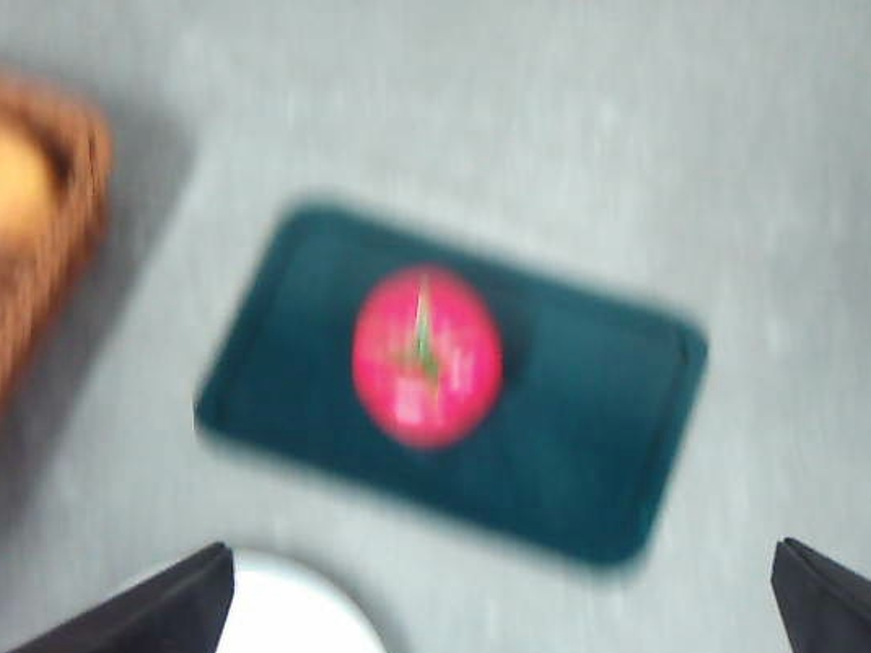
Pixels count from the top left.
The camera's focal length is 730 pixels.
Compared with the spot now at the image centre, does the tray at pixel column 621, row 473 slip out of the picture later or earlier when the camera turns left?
earlier

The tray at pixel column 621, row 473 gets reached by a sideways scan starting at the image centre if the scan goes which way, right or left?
right

